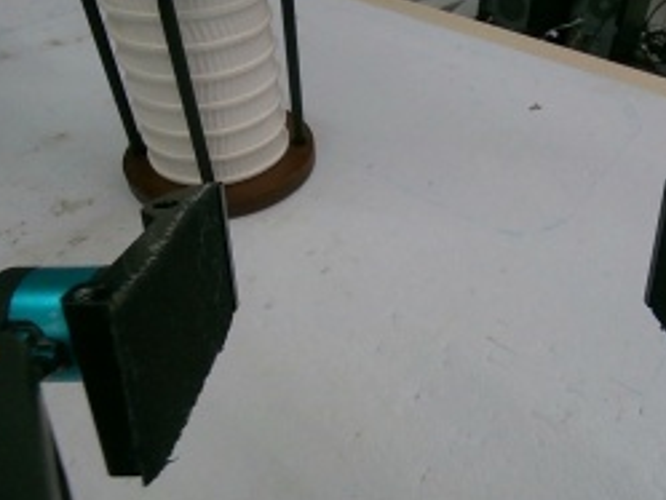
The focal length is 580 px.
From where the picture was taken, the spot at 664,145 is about 13.5 inches away.
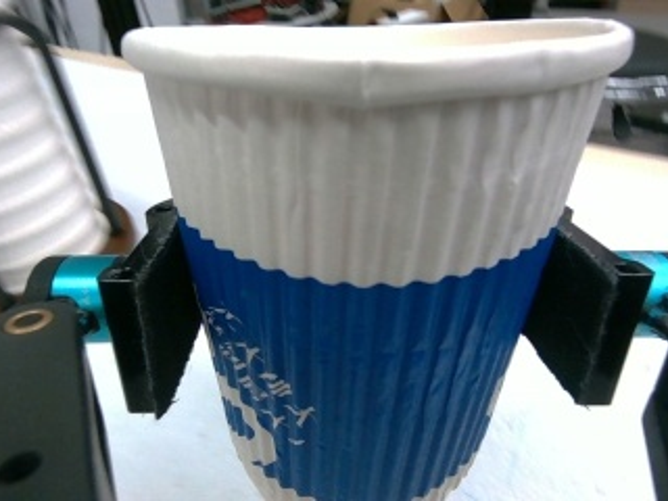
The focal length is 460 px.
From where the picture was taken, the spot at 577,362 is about 3.3 inches away.
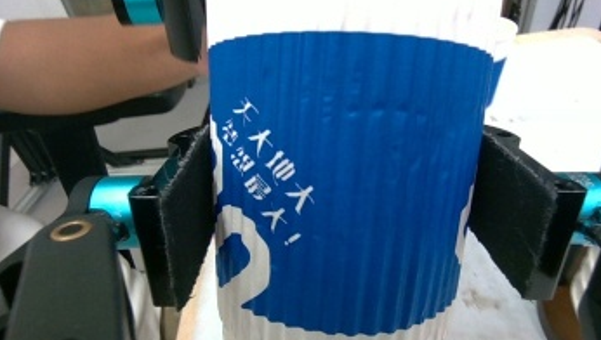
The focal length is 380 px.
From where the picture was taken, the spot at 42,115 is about 15.1 inches away.
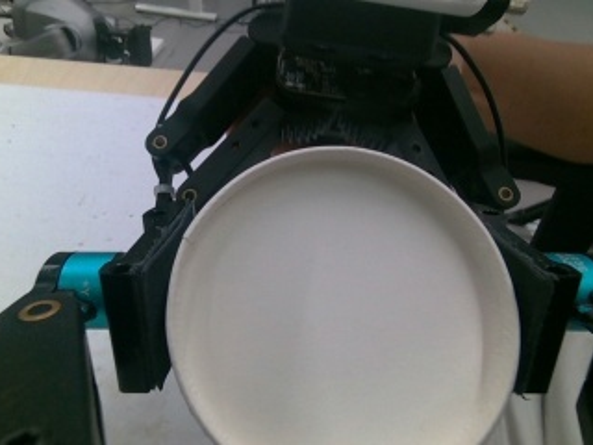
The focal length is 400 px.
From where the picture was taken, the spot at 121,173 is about 13.6 inches away.
